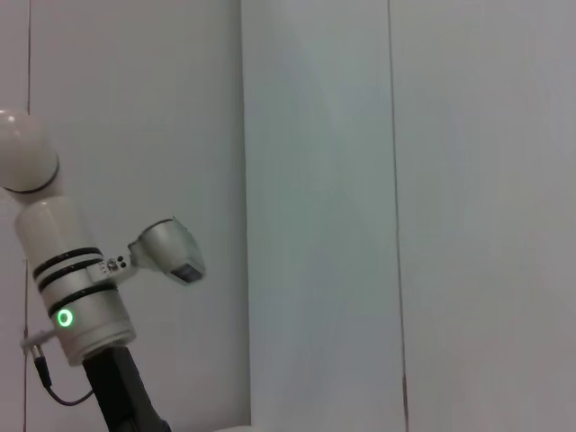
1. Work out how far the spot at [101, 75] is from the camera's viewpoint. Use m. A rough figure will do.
Around 0.94 metres
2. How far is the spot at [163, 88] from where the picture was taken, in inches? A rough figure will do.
Around 39 inches
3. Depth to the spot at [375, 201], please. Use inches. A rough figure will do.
Around 28 inches
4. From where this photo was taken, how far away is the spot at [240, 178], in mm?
Around 1061 millimetres
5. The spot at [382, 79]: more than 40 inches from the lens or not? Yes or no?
No
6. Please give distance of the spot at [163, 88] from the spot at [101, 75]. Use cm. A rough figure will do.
Around 11 centimetres
